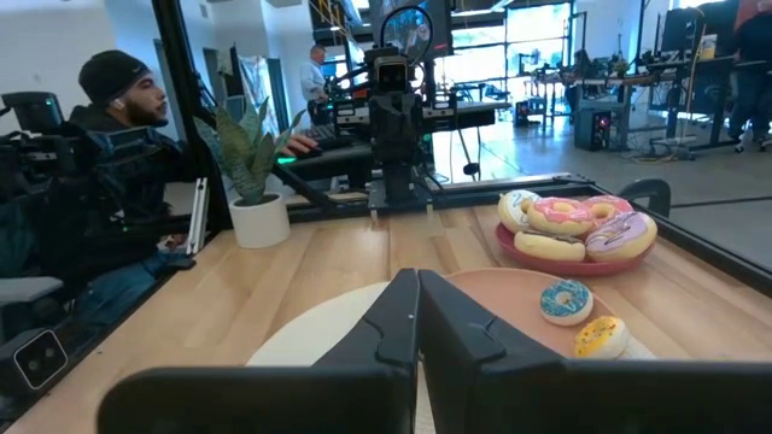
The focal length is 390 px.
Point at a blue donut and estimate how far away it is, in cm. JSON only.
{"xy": [567, 295], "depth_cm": 37.8}
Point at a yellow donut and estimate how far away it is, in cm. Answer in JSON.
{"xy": [601, 339], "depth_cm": 30.2}
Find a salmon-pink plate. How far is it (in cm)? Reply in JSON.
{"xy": [563, 269], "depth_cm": 46.2}
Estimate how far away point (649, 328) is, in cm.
36.9
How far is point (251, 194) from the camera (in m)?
0.663
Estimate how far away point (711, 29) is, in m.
3.684
